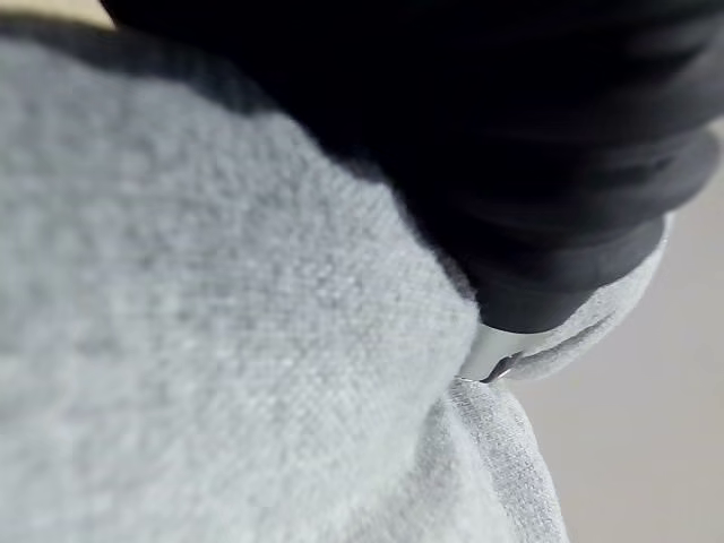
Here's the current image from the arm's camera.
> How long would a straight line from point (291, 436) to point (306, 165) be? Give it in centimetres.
Best guess: 4.0cm.
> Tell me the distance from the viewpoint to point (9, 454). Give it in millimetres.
34mm, roughly.
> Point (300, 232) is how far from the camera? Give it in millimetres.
Roughly 55mm.
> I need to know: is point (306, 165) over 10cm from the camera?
no
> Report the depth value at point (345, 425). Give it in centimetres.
Its depth is about 6.1cm.
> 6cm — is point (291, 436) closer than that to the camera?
yes
